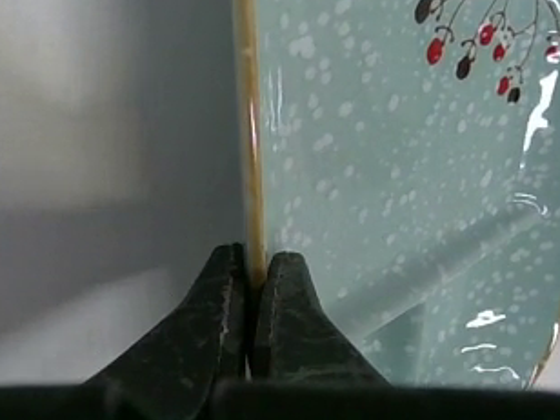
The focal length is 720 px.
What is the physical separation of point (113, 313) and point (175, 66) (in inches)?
2.11

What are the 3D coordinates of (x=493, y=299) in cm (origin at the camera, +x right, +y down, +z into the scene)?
(6.9, 2.9, 23.1)

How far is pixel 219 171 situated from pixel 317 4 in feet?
0.134

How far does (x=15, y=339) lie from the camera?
0.455 feet

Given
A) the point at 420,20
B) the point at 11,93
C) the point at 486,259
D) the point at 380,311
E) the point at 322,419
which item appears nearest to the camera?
the point at 322,419

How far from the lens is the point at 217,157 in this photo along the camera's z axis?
0.152 meters

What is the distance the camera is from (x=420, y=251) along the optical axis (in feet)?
0.660

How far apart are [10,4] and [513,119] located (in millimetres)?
147

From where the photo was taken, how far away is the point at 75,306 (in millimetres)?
144

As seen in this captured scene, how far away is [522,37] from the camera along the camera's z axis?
195 millimetres

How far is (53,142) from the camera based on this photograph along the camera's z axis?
12.7 centimetres

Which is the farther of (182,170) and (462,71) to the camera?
(462,71)

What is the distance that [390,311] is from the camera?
19.4 centimetres

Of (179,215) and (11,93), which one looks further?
(179,215)

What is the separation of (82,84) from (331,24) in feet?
0.181

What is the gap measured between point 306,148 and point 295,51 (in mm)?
22

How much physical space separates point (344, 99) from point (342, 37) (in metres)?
0.014

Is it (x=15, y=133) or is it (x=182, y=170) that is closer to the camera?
(x=15, y=133)

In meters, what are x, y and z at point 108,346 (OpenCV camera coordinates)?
(-0.037, 0.029, 0.154)

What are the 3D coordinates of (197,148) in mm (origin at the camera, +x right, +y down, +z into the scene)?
(-17, -13, 147)

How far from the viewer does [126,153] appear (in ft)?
0.450

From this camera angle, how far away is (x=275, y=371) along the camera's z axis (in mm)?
85

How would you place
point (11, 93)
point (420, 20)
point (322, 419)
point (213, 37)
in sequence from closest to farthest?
point (322, 419), point (11, 93), point (213, 37), point (420, 20)
